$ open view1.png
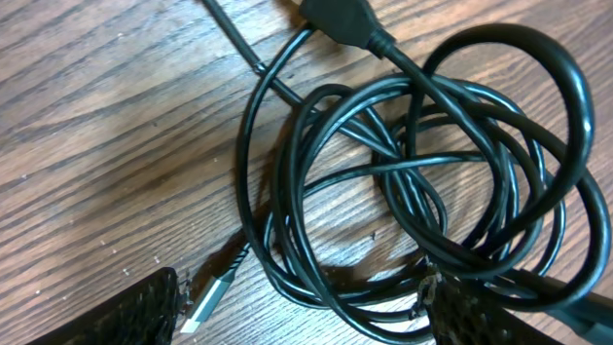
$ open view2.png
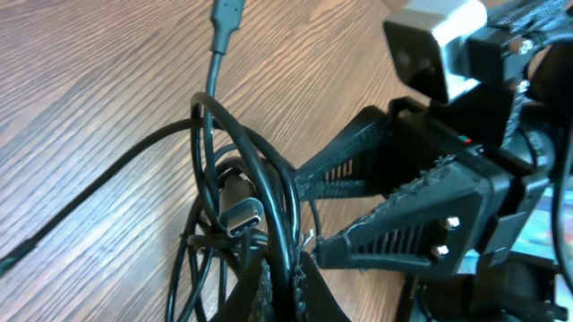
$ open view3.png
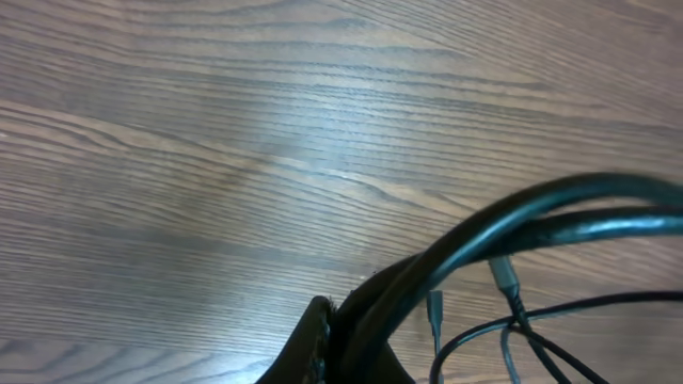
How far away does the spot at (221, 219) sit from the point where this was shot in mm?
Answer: 263
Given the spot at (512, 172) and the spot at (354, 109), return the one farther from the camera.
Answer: spot at (512, 172)
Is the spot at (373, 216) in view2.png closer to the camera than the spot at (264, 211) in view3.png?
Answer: Yep.
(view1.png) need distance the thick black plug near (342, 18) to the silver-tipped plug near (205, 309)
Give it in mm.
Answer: 126
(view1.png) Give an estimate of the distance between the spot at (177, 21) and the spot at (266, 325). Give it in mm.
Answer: 136
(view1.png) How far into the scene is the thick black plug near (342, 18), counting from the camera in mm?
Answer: 107
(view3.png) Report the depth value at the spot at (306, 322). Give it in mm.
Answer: 76
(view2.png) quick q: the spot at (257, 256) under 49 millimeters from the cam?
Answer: Nope.
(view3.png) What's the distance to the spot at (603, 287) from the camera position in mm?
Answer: 363
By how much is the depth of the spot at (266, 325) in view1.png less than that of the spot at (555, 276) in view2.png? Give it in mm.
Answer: 137
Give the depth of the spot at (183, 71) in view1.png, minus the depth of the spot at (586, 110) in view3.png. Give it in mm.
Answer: -208
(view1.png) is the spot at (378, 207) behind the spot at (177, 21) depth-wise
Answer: Yep.
